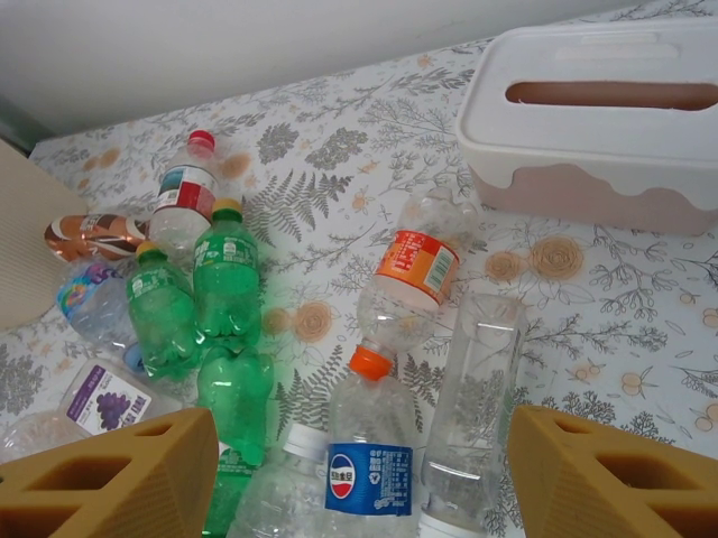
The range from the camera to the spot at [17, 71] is 708 millimetres.
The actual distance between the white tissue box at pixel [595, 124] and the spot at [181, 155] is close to 427 millimetres.
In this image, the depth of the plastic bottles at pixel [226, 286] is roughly 403 millimetres.
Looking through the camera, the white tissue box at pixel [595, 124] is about 293 millimetres away.
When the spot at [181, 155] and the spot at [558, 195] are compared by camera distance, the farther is the spot at [181, 155].
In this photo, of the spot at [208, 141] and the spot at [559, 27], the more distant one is the spot at [208, 141].
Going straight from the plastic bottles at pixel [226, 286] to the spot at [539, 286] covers 269 millimetres.
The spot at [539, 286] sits 346 millimetres from the camera.
